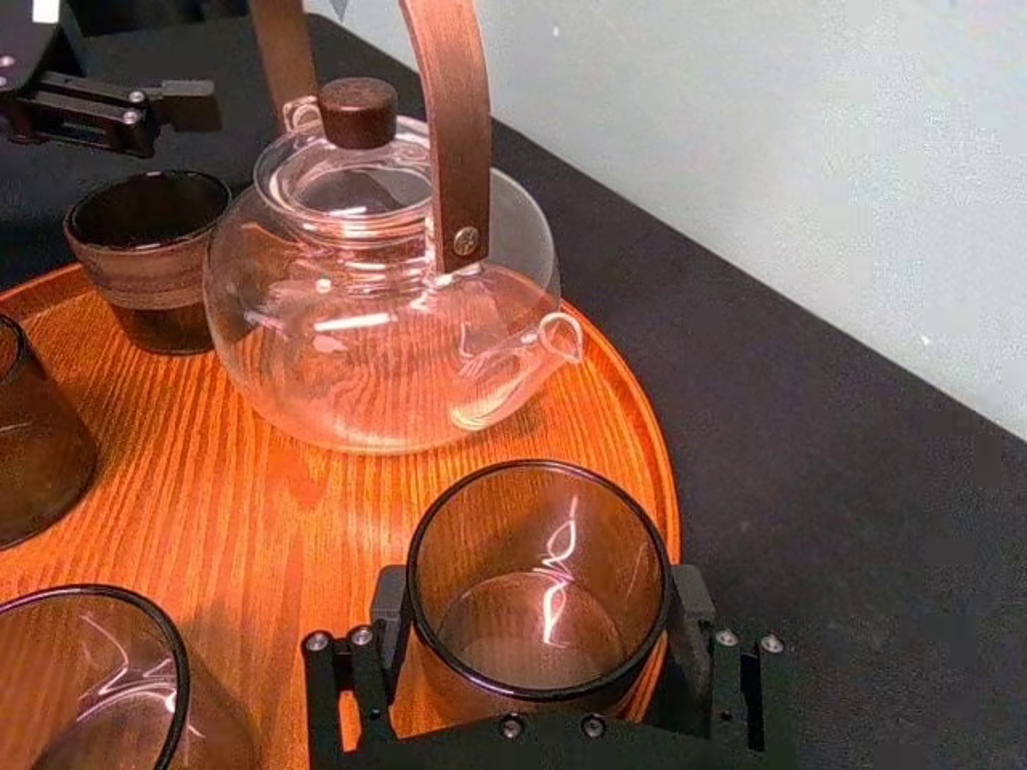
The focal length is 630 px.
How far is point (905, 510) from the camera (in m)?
0.251
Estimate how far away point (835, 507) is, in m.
0.251
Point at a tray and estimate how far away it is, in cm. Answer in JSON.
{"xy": [259, 533], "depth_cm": 23.1}
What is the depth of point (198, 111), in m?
0.248
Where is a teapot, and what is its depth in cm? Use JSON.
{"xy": [387, 320], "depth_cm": 21.4}
